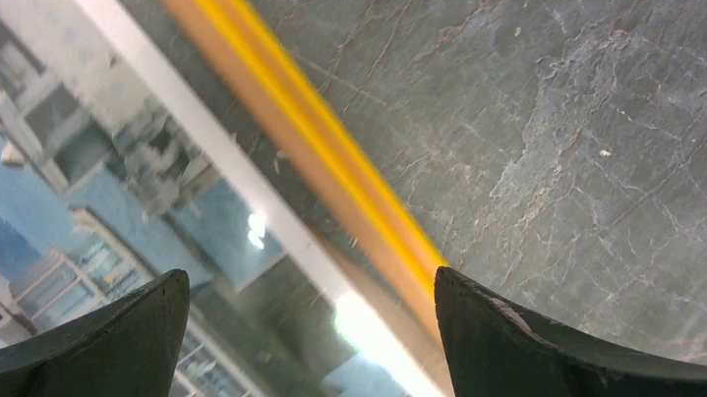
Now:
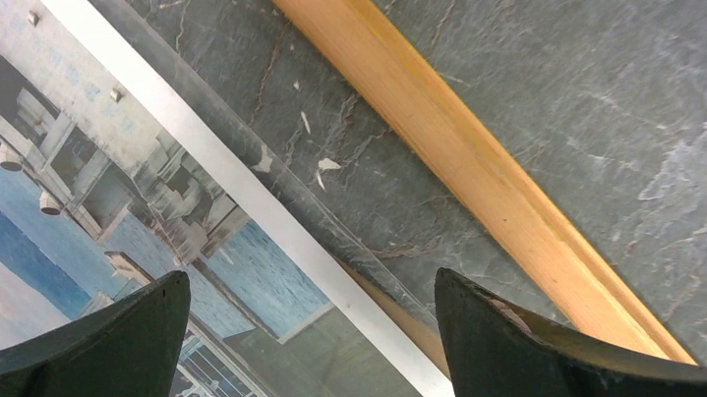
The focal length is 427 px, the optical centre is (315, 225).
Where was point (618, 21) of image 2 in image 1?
[480, 81]
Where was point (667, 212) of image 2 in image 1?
[502, 206]
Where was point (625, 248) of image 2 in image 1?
[482, 229]
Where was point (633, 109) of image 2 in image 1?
[486, 137]
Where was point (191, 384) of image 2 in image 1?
hidden
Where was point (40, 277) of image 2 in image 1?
out of view
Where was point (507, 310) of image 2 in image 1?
on the gripper
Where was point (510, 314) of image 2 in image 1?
on the gripper
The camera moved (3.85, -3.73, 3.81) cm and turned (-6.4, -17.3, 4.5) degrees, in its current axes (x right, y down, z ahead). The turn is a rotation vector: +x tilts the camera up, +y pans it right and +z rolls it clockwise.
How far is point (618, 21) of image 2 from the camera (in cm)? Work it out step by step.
Same point in image 1: (480, 81)
Lens distortion: small
With the camera's turn undone = (480, 81) rotated by (6.4, 17.3, -4.5) degrees = (651, -31)
Disparity in y = -31 - 21 = -52 px
Pixels from centre = -31 - 225 = -256 px
Depth = (focal length × move down - pixels from centre × move ahead) / disparity = (427 × (-3.73) - (-256) × 3.81) / (-52) = (-1592.71 - (-975.36)) / (-52) = -617.35 / (-52) = 11.9 cm
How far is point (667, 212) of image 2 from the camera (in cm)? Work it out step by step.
Same point in image 1: (502, 206)
Lens distortion: small
With the camera's turn undone = (502, 206) rotated by (6.4, 17.3, -4.5) degrees = (685, 124)
Disparity in y = 124 - 212 = -88 px
Pixels from centre = 124 - 225 = -101 px
Depth = (focal length × move down - pixels from centre × move ahead) / disparity = (427 × (-3.73) - (-101) × 3.81) / (-88) = (-1592.71 - (-384.81)) / (-88) = -1207.9 / (-88) = 13.7 cm
